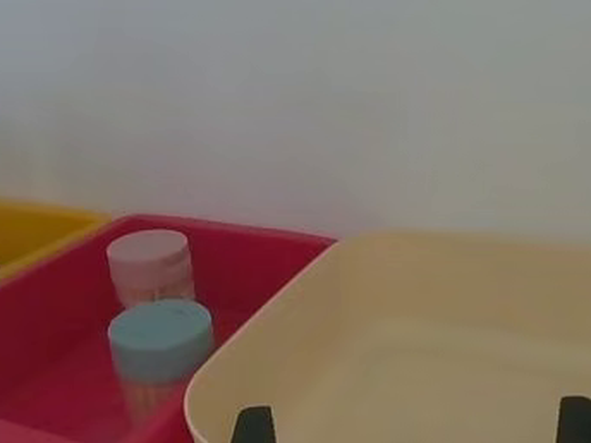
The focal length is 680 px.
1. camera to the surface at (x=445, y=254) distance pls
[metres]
It's about 0.444 meters away.
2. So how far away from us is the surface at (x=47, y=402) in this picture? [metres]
The depth is 0.422 meters.
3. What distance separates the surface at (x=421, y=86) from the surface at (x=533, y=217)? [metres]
~0.110 meters
